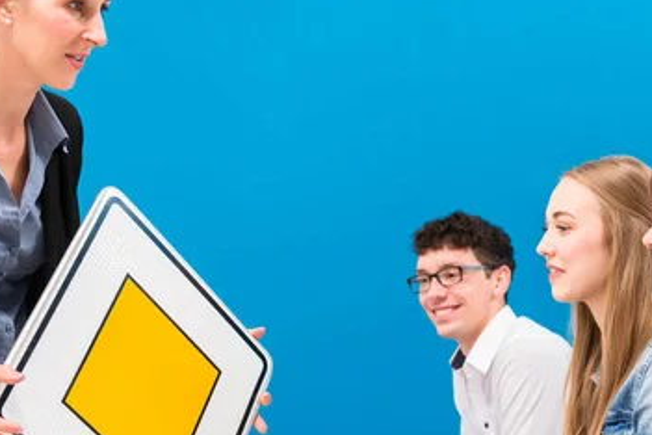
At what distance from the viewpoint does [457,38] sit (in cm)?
319

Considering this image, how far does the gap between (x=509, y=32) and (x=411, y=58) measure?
0.26 m

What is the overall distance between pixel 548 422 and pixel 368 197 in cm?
94

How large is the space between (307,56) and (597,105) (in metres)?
0.76

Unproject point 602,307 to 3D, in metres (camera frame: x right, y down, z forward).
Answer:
(0.46, 0.15, 2.07)

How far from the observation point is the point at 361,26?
325 cm

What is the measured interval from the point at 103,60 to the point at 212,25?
1.09ft

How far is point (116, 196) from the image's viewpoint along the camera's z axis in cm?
176

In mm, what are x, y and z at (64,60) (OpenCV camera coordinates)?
(-371, -222, 1774)

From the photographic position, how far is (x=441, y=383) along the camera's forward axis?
10.3ft

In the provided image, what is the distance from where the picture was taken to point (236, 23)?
11.0 feet

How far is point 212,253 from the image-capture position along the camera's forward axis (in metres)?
3.33

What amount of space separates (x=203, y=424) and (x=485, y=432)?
102 centimetres

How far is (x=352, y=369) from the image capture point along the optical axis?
319 cm

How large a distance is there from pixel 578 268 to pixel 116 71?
1753 mm

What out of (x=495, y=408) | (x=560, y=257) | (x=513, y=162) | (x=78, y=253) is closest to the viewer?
(x=78, y=253)

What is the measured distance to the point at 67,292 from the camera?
1.64 meters

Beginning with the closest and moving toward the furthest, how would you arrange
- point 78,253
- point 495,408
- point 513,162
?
point 78,253 < point 495,408 < point 513,162

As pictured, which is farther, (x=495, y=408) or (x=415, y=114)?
(x=415, y=114)

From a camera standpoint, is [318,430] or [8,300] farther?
[318,430]

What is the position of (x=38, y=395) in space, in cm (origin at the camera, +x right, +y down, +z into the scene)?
(-36, 22, 156)

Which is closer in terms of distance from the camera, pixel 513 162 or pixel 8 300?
pixel 8 300

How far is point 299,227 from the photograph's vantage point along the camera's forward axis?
3260 mm
